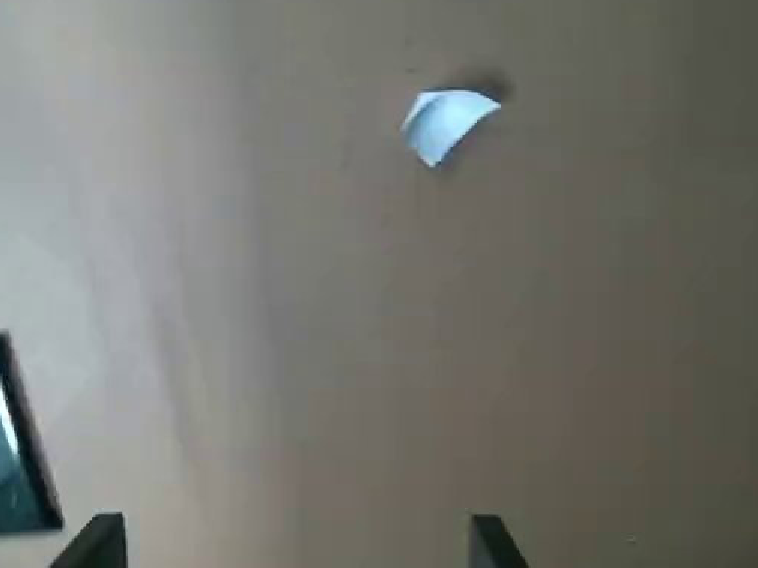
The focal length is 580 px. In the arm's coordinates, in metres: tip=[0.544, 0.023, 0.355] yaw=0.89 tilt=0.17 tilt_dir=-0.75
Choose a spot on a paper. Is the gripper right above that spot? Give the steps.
Paper: at (448, 123)
Going straight down, the gripper lands at: (330, 265)
Error right in the image ≈ 0.093 m
Error up in the image ≈ 0.114 m
Image right, in the arm's axes = (cos(yaw), sin(yaw)) = (cos(0.89), sin(0.89)) = (0.629, 0.777)
Image up, in the arm's axes = (-sin(yaw), cos(yaw)) = (-0.777, 0.629)
Move = error right × image right + error up × image up = 0.093 × (0.629, 0.777) + 0.114 × (-0.777, 0.629) = (-0.030, 0.144) m
Target = tip + move = (0.544, 0.023) + (-0.030, 0.144) = (0.514, 0.167) m
Distance to move = √((-0.030)² + 0.144²) = 0.147 m
Lined up (within 0.02 m)? 0.147 ≥ 0.02, so no
